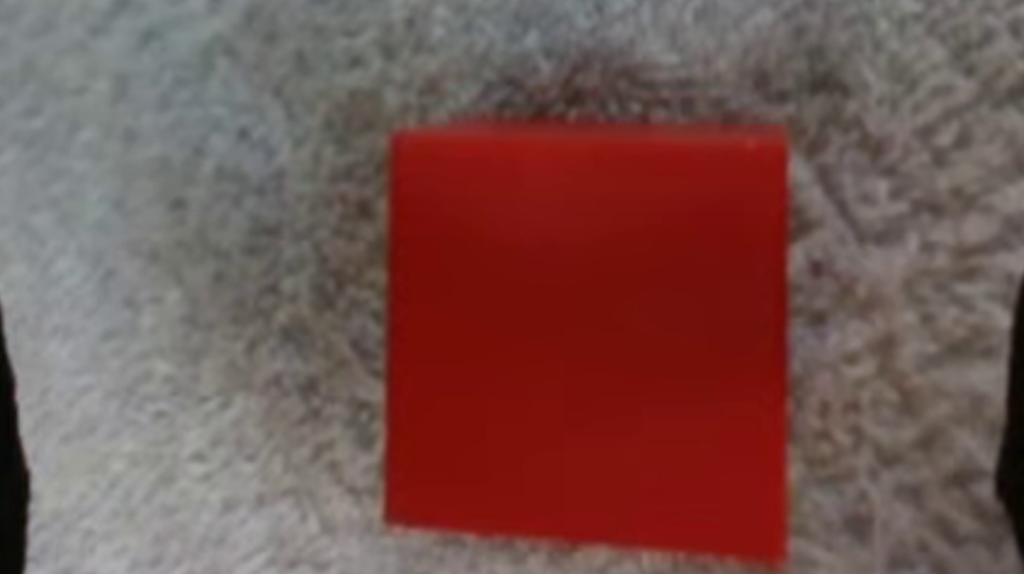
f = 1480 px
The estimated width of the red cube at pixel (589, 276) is 1.4 inches.
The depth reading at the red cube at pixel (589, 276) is 5.2 inches.
